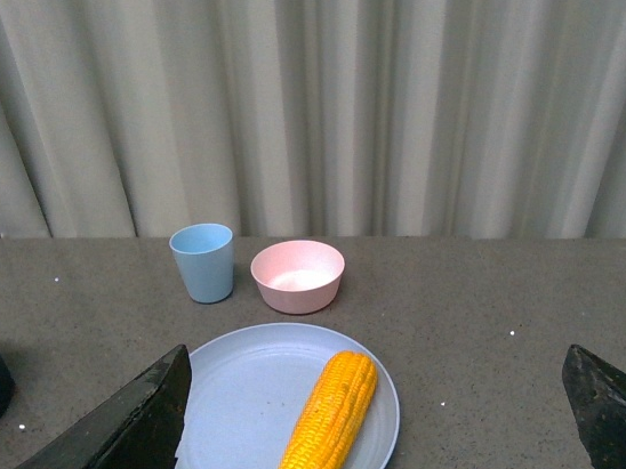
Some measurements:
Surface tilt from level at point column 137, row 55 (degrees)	88
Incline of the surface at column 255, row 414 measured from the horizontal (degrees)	2
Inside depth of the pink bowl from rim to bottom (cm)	4
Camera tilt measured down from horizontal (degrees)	28
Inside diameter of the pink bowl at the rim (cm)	11
